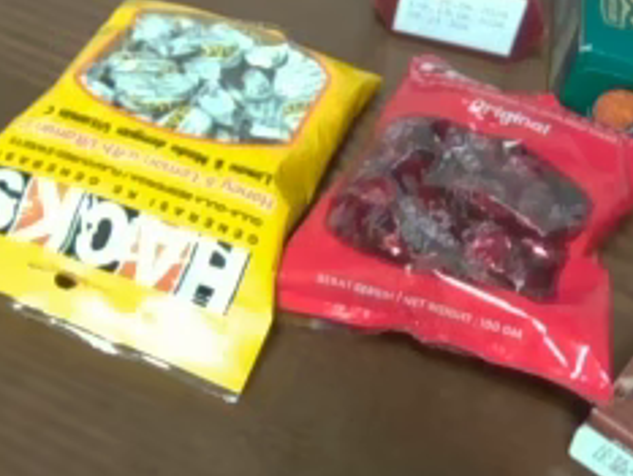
Prompt: Would a 8.8 inches slot accommodate the yellow packet at pixel (112,218) widthwise?
a) No
b) Yes
Response: b

Prompt: Work out how far the red snack packet at pixel (438,251) is from the yellow packet at pixel (112,218).
a) 4.0 inches
b) 7.1 inches
c) 2.2 inches
Response: a

Prompt: Find the distance between the yellow packet at pixel (112,218) and the camera.
a) 10.7 inches
b) 5.9 inches
Response: a

